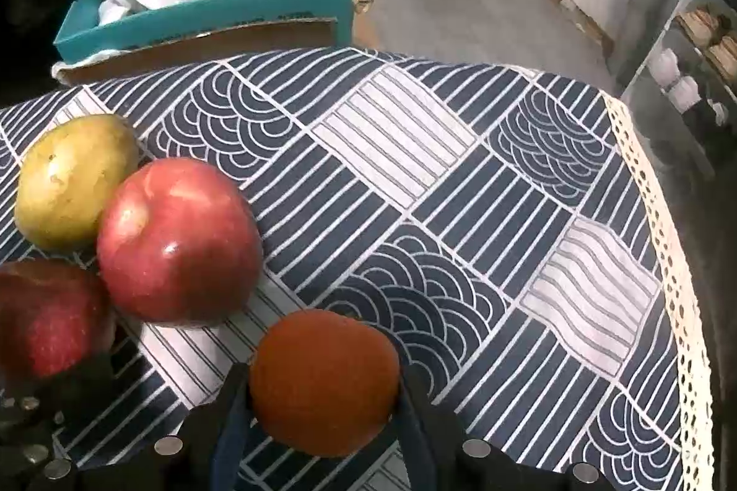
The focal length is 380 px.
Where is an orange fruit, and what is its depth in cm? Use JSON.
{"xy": [325, 372], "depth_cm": 9.6}
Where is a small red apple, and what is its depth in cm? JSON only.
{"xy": [177, 238], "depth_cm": 12.6}
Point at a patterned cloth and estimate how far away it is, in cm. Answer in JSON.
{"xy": [466, 210], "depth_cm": 19.4}
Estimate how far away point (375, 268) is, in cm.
18.6
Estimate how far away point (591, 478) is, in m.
0.058
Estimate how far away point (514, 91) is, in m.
0.207
